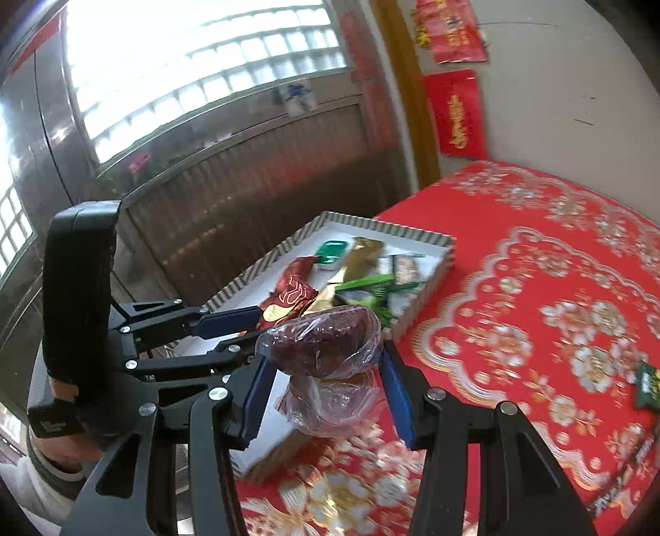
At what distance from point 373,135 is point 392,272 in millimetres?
503

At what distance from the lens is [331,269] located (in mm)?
342

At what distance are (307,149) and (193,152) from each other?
25.7 cm

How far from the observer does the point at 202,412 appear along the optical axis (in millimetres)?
62

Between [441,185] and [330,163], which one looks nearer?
[441,185]

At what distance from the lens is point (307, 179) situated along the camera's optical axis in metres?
0.56

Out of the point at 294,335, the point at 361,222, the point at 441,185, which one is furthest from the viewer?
the point at 441,185

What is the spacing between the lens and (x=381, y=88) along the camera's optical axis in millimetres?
540

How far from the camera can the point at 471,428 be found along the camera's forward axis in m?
0.06

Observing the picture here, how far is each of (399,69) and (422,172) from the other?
328 mm

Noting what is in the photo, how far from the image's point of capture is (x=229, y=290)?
13.22 inches

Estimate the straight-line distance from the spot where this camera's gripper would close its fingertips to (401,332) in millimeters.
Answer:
124

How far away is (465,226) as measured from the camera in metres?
0.34

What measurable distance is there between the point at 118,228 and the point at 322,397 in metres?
0.51

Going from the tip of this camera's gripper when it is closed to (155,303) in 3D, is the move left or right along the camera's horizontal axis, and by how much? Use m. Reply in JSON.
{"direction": "left", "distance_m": 0.134}

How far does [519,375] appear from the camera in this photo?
16.2 cm

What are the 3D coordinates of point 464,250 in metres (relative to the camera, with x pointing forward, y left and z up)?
(0.303, -0.183, 0.038)

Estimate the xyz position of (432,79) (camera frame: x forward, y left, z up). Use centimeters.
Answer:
(50.6, -29.8, 56.4)

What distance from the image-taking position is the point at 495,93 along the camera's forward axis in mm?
393

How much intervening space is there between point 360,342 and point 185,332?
0.13 meters

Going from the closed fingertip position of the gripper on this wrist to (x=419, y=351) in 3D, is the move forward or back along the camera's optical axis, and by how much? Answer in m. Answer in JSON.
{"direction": "forward", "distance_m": 0.090}

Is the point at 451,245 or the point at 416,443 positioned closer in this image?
the point at 416,443

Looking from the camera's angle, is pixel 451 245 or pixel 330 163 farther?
pixel 330 163

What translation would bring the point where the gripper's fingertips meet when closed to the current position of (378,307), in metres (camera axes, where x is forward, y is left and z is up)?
(0.116, -0.048, 0.008)

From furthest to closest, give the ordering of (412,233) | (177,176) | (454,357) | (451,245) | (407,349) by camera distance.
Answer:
(177,176)
(412,233)
(451,245)
(407,349)
(454,357)

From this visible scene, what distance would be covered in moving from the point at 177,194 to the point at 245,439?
0.50 meters

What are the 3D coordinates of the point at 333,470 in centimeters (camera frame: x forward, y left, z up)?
(15.8, -0.5, -15.0)
